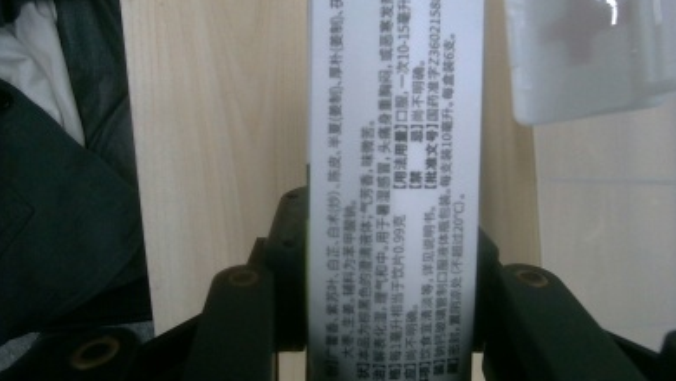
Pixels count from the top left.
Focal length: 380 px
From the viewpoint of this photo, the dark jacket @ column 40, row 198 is 260 mm away.
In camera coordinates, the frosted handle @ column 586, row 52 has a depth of 136 mm.
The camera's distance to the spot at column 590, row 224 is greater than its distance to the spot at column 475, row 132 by 154 mm.
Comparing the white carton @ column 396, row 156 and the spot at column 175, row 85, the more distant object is the spot at column 175, row 85.
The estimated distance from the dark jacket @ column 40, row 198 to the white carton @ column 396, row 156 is 293 mm.
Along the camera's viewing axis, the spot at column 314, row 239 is 70 mm out.
